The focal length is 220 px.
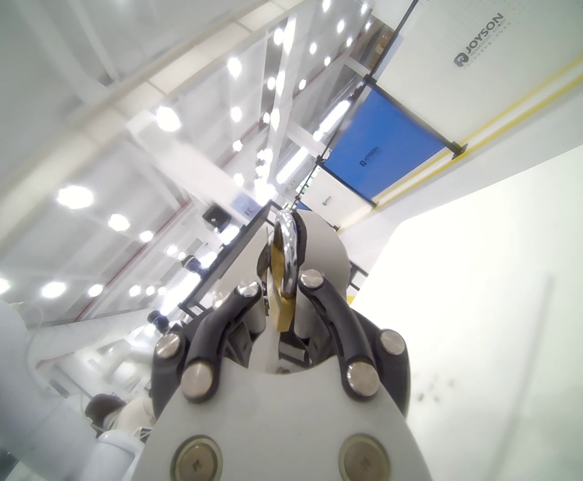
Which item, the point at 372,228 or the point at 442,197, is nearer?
the point at 442,197

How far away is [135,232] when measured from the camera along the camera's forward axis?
4.769 metres

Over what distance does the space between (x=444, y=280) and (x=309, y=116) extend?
284.10 inches

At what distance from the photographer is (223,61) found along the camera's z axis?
3403 mm

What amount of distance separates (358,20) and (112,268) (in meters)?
9.060

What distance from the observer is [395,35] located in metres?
1.636

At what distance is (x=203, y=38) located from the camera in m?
3.144

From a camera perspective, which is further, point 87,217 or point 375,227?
point 87,217

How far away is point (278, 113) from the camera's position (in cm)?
529.1

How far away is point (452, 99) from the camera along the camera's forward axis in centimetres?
178.5

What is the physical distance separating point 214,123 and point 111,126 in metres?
2.111

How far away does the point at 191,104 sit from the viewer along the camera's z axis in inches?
144.96

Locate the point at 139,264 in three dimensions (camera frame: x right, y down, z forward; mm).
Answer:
(-3704, 885, 5323)

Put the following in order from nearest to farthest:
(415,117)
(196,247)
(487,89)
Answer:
(487,89)
(415,117)
(196,247)

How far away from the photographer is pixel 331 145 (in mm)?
2914

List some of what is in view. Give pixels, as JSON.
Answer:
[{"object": "lock", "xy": [279, 306]}, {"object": "silver shackle", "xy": [288, 258]}]

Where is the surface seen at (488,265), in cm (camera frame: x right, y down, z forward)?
(29.8, 5.5, 31.3)

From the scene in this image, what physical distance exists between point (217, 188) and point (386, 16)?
656.9 cm
